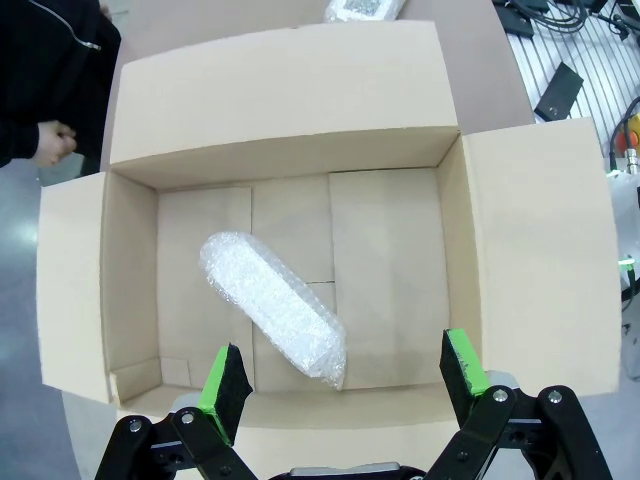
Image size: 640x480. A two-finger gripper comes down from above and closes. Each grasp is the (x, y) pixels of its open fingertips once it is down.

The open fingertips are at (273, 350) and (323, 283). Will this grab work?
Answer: Yes

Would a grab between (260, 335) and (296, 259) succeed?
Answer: Yes

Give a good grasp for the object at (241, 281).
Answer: [[259, 333], [312, 275]]

